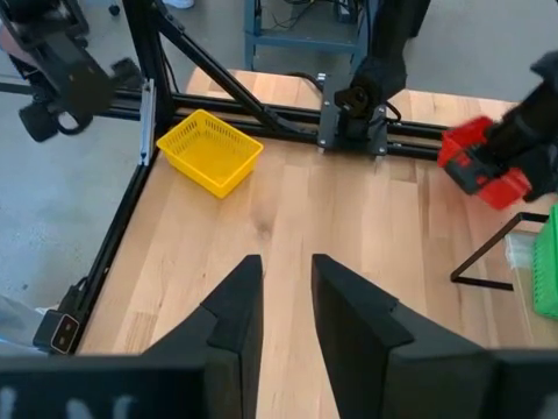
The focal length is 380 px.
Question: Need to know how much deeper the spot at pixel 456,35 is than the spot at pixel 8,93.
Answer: 54.7 cm

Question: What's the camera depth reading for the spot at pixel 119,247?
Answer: 57.4 cm

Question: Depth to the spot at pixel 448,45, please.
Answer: 227.2 cm

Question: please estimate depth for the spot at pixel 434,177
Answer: 69.5 cm

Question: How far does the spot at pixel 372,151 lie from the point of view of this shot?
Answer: 68.9 cm

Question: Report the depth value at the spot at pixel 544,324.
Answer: 40.4 cm

